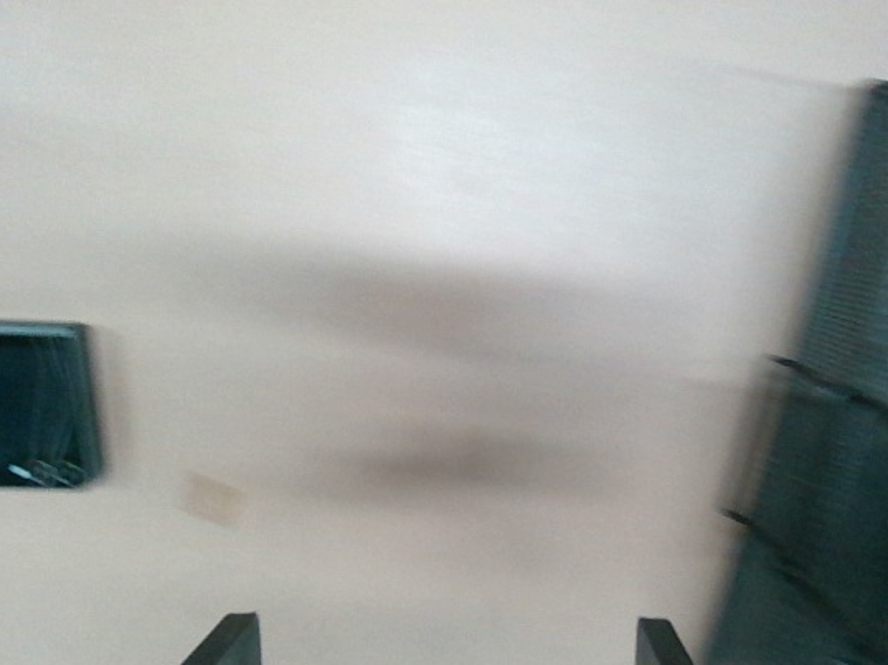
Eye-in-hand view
Assuming grippers parked at each side edge of the image and the closer one picks things up, will the left gripper pick up the phone?
(A) no (B) yes
B
If I widen the canvas only on the side where the phone lies relative to the gripper, do I extend the right or left edge?
(A) left (B) right
A
